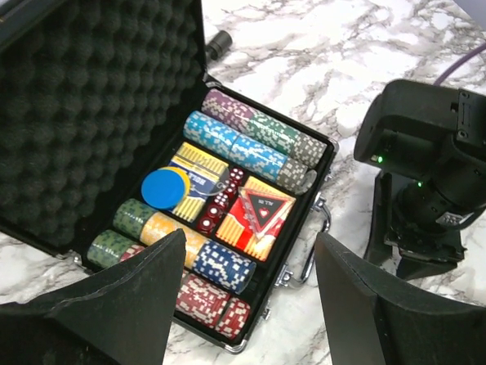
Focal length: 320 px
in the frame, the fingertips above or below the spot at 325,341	above
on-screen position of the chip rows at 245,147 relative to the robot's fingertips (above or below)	above
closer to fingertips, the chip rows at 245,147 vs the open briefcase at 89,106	the open briefcase
